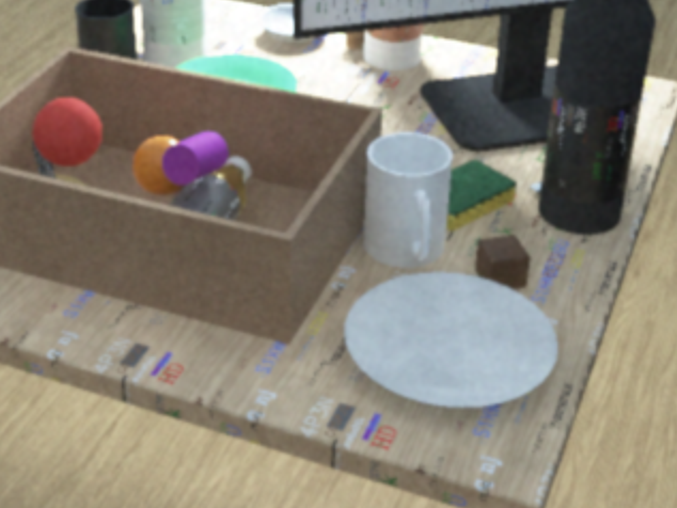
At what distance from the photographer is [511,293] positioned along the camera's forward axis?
1256mm

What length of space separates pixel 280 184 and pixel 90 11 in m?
0.404

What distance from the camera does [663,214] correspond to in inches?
113.26

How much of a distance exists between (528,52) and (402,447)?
630 millimetres

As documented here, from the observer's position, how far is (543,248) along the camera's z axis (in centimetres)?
135.4

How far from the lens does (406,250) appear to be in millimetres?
1306

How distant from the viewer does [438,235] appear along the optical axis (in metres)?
1.315

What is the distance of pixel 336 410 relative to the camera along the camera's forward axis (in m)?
1.142

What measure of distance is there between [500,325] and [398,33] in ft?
1.771

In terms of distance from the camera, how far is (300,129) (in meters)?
1.383

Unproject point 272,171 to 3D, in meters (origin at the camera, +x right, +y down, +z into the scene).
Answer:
(-0.074, -0.092, 1.428)

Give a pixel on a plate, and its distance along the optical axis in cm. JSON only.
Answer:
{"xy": [451, 340], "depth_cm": 122.0}

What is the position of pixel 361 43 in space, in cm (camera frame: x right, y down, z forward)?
(3.2, -28.1, 171.1)

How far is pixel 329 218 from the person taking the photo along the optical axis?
1246 millimetres

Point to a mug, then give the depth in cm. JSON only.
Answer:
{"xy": [406, 201], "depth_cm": 127.2}
